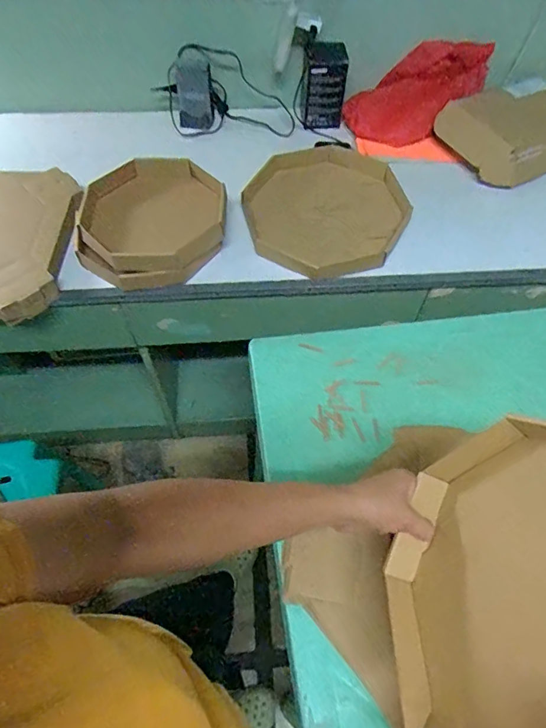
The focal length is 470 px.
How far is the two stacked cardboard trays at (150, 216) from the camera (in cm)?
83.7
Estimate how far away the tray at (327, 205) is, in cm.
91.1
